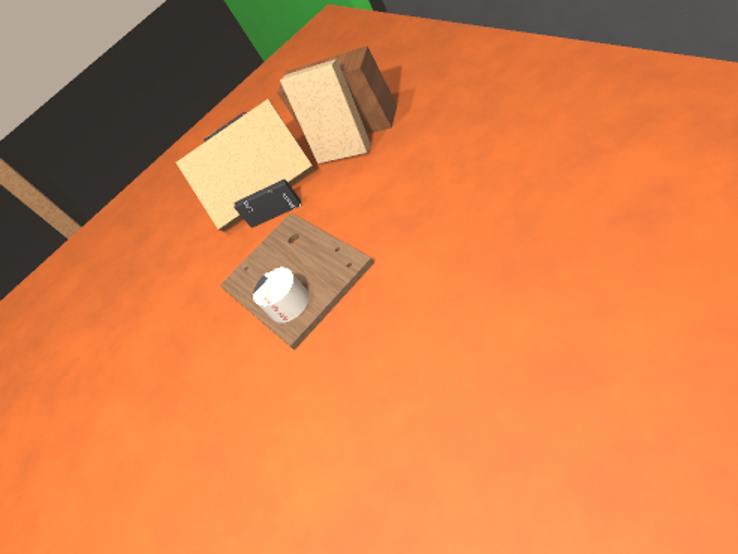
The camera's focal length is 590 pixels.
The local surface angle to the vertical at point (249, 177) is 50 degrees.
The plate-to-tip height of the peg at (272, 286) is 3.0 centimeters.
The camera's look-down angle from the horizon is 45 degrees.
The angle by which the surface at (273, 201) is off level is 90 degrees.
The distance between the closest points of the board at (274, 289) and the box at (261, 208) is 1.3 centimeters.
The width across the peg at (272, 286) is 4.5 centimeters.
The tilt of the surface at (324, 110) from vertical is 16 degrees.
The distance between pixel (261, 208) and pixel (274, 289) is 15.8 centimeters.
